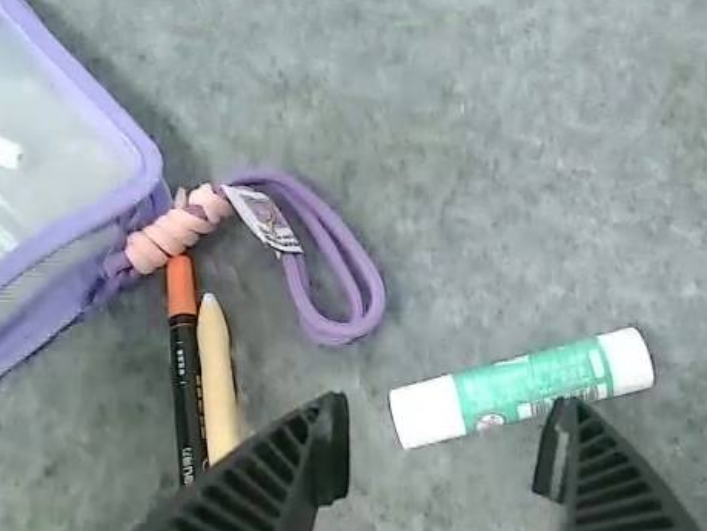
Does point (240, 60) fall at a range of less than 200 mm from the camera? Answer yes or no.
no
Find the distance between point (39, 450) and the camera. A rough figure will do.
259 mm
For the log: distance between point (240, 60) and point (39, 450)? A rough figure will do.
188 mm
